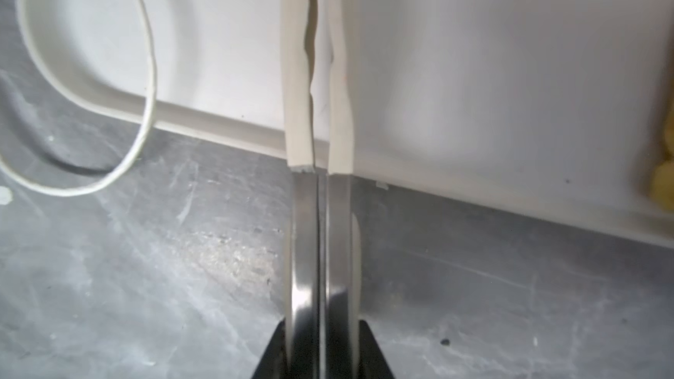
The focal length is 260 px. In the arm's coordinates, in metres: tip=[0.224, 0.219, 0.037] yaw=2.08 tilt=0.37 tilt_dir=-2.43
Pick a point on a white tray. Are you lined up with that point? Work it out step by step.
White tray: pixel (513, 75)
Going straight down, the gripper lands at: (317, 333)
Offset right in the image ≈ 0.077 m
Offset up in the image ≈ 0.090 m
Image right, in the arm's axes = (cos(yaw), sin(yaw)) = (cos(2.08), sin(2.08)) = (-0.487, 0.873)
Image up, in the arm's axes = (-sin(yaw), cos(yaw)) = (-0.873, -0.487)
Move = offset right × image right + offset up × image up = 0.077 × (-0.487, 0.873) + 0.090 × (-0.873, -0.487) = (-0.116, 0.023) m
New position = tip + move = (0.224, 0.219) + (-0.116, 0.023) = (0.108, 0.242) m
Length of the move = √((-0.116)² + 0.023²) = 0.118 m
Lined up (within 0.02 m)? 0.118 ≥ 0.02, so no
